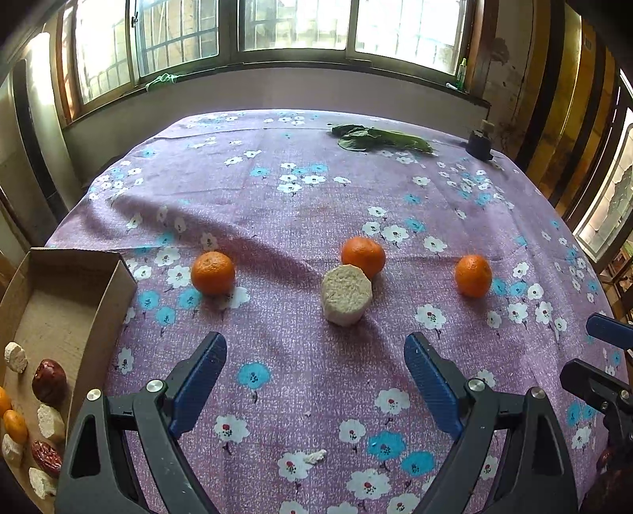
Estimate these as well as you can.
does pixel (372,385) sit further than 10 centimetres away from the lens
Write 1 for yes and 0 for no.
1
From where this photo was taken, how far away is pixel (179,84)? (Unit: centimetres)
83.5
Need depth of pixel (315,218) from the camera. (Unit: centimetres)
23.6
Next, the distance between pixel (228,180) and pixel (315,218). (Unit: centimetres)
13.5
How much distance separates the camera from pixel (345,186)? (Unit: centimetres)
27.8
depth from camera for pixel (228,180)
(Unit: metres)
0.282
